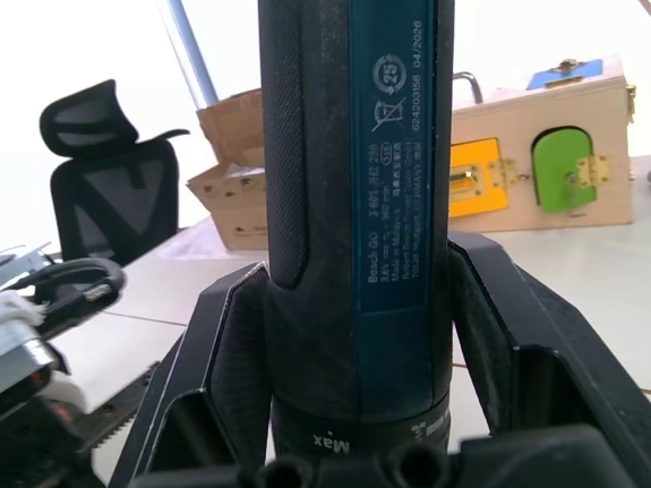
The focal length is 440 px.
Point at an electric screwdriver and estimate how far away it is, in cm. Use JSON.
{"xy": [358, 42], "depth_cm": 6.4}
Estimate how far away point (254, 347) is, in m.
0.08
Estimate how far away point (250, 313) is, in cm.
8.4
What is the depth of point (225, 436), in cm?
6.3
